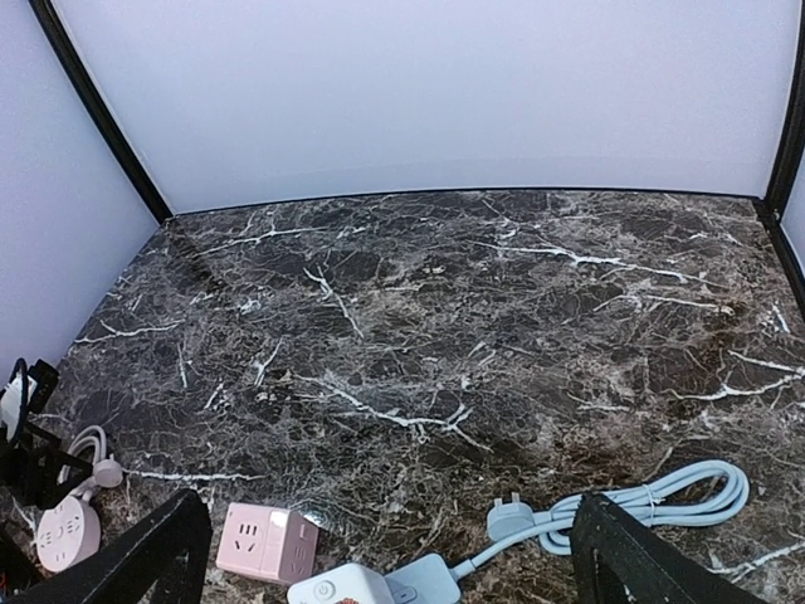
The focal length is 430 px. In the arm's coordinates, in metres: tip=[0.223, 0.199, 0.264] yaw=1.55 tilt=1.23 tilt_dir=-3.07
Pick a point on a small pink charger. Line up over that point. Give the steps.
Small pink charger: at (267, 546)
Going straight down, the gripper lands at: (476, 599)
Offset right in the image ≈ -0.150 m
Offset up in the image ≈ 0.038 m
Image right, in the arm's axes = (cos(yaw), sin(yaw)) = (cos(1.55), sin(1.55)) = (0.021, 1.000)
Image up, in the arm's axes = (-sin(yaw), cos(yaw)) = (-1.000, 0.021)
Move = offset right × image right + offset up × image up = -0.150 × (0.021, 1.000) + 0.038 × (-1.000, 0.021) = (-0.041, -0.149) m
Goal = tip + move = (0.223, 0.199) + (-0.041, -0.149) = (0.182, 0.050) m
Distance to move = √((-0.041)² + (-0.149)²) = 0.155 m
Lined up before moving (within 0.02 m)? 0.155 ≥ 0.02, so no
